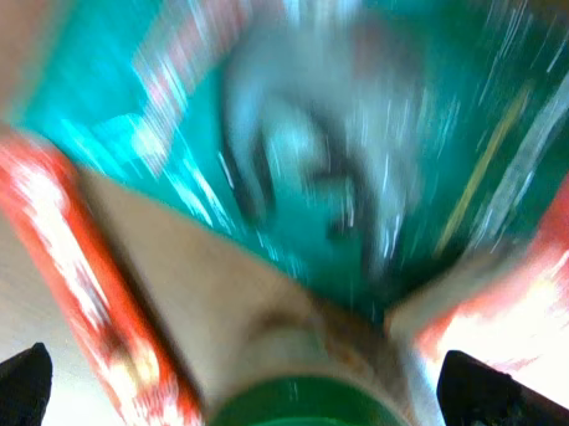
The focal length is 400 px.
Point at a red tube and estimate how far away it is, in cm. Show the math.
Location: (88, 285)
Edges: (62, 310), (122, 276)
Size in pixels = sqrt((122 - 62)^2 + (310 - 276)^2) = 69 px
True size ≈ 2.9 cm
Distance = focal length * true size / size in pixels = 400 * 2.9 / 69 = 16.8 cm
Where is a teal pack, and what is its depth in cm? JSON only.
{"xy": [348, 149], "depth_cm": 16.2}
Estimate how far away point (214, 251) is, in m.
0.169
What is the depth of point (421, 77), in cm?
15.9
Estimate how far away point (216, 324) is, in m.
0.170
